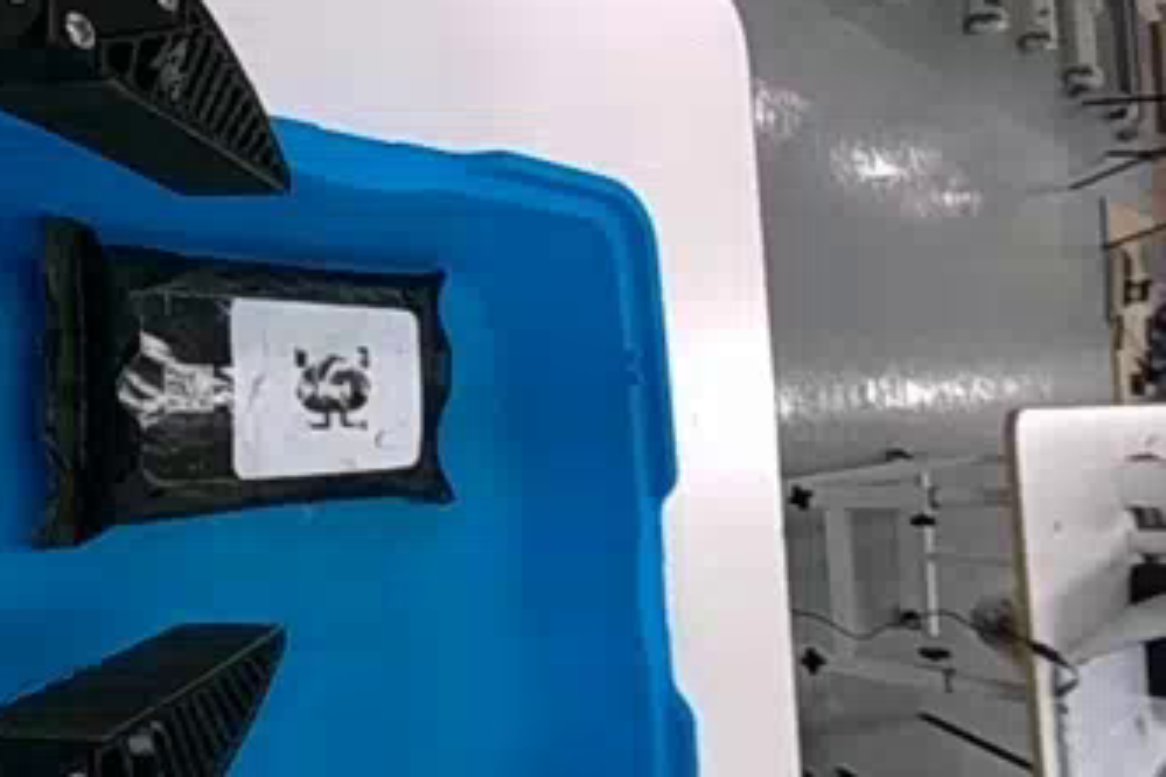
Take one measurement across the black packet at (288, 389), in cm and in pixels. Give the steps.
Actual span ≈ 12.8 cm
Edges: (47, 383), (446, 393)
Span in the image = √((446 - 47)² + (393 - 383)²) = 399 px
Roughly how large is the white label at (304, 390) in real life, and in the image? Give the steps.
Actual span ≈ 6.6 cm
Edges: (236, 390), (421, 390)
Span in the image = 421 - 236 = 185 px
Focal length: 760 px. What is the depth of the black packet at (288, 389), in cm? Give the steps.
Depth = focal length · actual span / span in the image = 760 · 12.8 / 399 = 24.4 cm
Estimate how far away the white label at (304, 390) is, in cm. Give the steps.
Depth = focal length · actual span / span in the image = 760 · 6.6 / 185 = 27.1 cm
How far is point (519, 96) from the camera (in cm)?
36.5
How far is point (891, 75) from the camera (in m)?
2.36
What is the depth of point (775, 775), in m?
0.46
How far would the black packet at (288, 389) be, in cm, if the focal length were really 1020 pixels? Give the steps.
Depth = focal length · actual span / span in the image = 1020 · 12.8 / 399 = 32.7 cm
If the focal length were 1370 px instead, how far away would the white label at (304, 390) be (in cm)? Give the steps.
Depth = focal length · actual span / span in the image = 1370 · 6.6 / 185 = 48.9 cm
